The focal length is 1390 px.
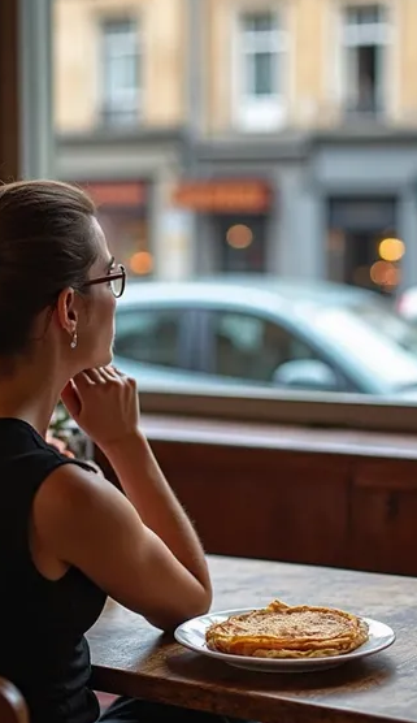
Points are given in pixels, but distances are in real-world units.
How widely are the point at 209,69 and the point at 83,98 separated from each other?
1.53 m

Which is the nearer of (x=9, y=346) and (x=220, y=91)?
(x=9, y=346)

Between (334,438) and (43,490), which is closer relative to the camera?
(43,490)

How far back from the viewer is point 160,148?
11.1m

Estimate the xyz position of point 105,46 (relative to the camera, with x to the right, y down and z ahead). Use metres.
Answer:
(-0.79, -2.43, 10.65)

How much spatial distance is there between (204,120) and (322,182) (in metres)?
1.31

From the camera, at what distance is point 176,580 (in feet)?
6.29

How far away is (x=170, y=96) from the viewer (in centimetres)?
1127

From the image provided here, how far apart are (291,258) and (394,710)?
28.6ft

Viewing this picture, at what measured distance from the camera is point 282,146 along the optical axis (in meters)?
10.6

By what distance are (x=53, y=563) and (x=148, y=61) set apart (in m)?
9.36

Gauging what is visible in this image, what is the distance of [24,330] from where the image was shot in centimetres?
188

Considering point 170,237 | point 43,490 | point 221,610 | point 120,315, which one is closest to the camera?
point 43,490

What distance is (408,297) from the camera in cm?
514

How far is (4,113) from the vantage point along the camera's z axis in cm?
404

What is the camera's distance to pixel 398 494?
9.98 ft

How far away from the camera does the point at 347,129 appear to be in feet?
32.8

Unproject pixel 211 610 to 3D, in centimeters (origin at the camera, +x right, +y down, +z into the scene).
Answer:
(0, 38, 217)

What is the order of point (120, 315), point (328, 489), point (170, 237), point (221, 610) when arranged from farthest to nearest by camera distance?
point (170, 237), point (120, 315), point (328, 489), point (221, 610)

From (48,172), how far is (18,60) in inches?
13.6

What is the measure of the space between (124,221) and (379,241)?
2628 millimetres

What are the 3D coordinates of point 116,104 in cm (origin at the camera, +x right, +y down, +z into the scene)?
(-76, -212, 1141)

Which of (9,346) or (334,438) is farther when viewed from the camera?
(334,438)
